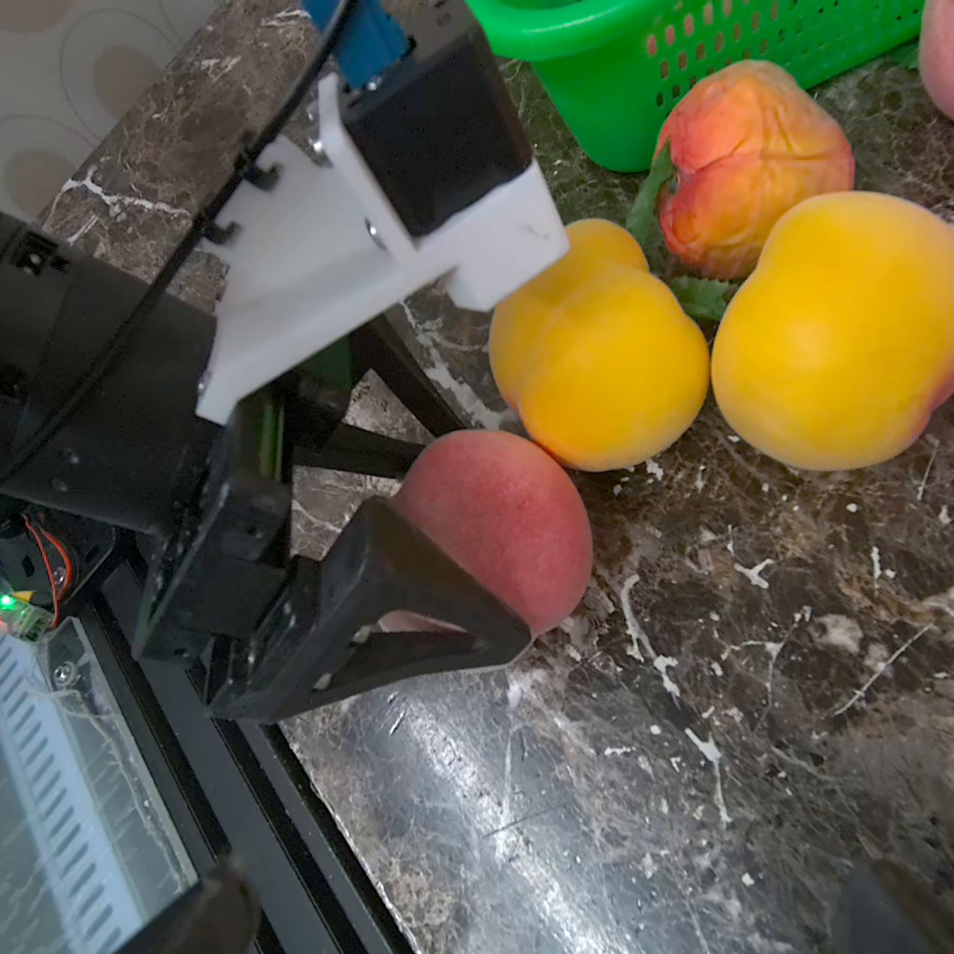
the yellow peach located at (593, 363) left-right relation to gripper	right
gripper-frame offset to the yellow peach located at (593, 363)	1.2 cm to the right, then 4.7 cm up, then 14.4 cm forward
